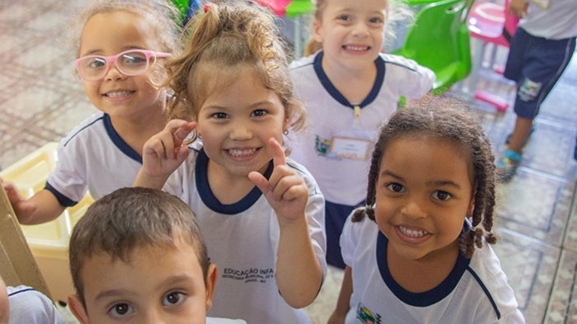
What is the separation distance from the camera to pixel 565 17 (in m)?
2.64

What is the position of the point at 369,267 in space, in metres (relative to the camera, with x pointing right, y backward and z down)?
(0.19, -1.28, 0.25)

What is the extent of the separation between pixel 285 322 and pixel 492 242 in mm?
526

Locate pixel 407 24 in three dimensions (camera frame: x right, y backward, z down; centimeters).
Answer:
(62, -282, -72)

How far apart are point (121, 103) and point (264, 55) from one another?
0.46 metres

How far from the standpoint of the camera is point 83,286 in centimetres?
87

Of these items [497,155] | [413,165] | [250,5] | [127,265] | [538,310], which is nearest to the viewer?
[127,265]

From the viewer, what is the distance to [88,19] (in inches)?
57.4

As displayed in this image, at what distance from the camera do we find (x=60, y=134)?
10.8ft

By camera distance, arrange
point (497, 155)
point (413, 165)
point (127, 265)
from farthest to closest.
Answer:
point (497, 155) > point (413, 165) > point (127, 265)

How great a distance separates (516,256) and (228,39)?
1.85 metres

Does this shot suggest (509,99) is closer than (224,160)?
No

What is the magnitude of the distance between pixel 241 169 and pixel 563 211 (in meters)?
2.10

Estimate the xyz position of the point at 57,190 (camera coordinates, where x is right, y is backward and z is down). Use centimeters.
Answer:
(-65, -147, 8)

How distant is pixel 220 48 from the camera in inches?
46.5

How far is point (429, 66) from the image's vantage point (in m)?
2.62

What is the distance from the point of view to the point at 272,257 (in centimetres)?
127

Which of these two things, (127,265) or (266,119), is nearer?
(127,265)

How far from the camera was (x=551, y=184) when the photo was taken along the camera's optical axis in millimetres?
2845

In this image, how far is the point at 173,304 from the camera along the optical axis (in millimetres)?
854

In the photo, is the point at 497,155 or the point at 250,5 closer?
the point at 250,5

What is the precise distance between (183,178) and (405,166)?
0.52 m

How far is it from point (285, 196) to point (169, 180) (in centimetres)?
37
